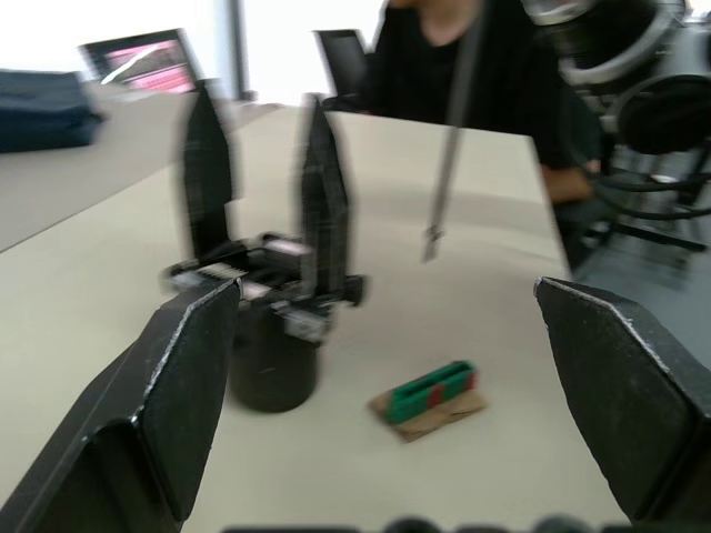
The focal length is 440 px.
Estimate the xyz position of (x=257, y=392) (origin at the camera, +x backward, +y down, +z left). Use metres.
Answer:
(-0.193, 0.057, 0.044)

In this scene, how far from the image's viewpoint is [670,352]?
6.5 cm

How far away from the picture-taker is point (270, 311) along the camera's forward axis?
0.169 meters

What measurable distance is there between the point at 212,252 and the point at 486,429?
14.7 cm

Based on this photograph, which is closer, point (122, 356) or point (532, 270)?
point (122, 356)

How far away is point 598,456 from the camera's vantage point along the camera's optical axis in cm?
7.6

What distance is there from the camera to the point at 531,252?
347 millimetres

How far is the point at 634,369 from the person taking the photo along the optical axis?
0.067 metres

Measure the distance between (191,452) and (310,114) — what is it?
0.384ft

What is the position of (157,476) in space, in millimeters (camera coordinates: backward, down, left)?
(-61, 30, 28)

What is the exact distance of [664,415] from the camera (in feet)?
0.201

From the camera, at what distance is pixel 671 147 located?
0.295m

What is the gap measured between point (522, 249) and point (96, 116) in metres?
0.503

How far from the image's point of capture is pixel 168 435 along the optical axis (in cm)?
6.3

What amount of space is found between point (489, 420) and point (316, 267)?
10.9 cm

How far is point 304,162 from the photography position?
0.501 ft

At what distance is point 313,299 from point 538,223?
289 millimetres

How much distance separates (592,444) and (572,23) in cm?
28.6

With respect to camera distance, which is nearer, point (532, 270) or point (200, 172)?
point (200, 172)

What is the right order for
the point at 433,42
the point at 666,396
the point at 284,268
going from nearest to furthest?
the point at 666,396 → the point at 284,268 → the point at 433,42

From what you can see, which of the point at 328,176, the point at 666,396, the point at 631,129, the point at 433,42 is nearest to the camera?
the point at 666,396

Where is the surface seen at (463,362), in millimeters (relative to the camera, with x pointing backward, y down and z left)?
(-215, 48, -53)

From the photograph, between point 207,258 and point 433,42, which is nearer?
point 207,258
